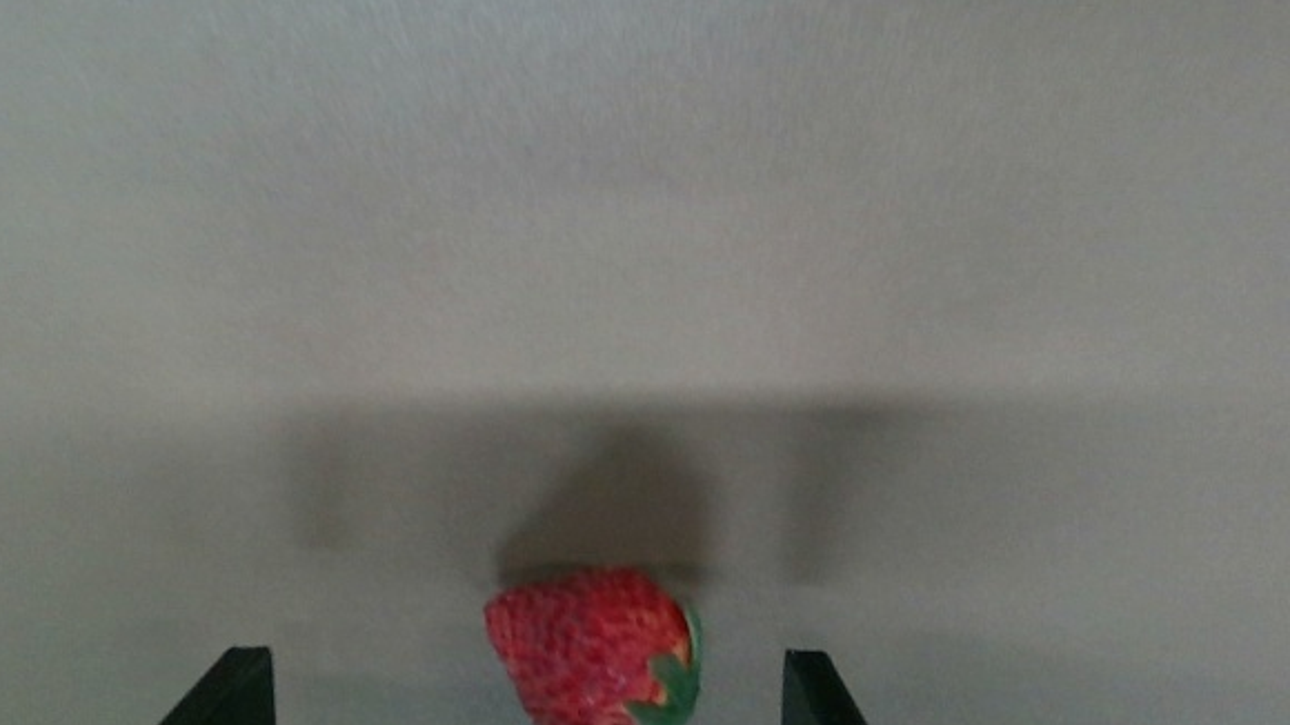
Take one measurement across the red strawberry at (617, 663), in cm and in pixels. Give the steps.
Real span ≈ 3.1 cm
Opposite edges: (518, 688), (699, 643)
Span in the image = √((699 − 518)² + (688 − 643)²) = 187 px
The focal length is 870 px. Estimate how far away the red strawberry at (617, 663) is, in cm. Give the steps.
Depth = focal length × real span ÷ span in the image = 870 × 3.1 ÷ 187 = 14.4 cm
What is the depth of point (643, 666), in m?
0.136
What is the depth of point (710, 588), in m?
0.156
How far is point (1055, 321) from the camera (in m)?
0.144
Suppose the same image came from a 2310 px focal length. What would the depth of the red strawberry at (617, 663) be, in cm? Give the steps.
Depth = focal length × real span ÷ span in the image = 2310 × 3.1 ÷ 187 = 38.3 cm
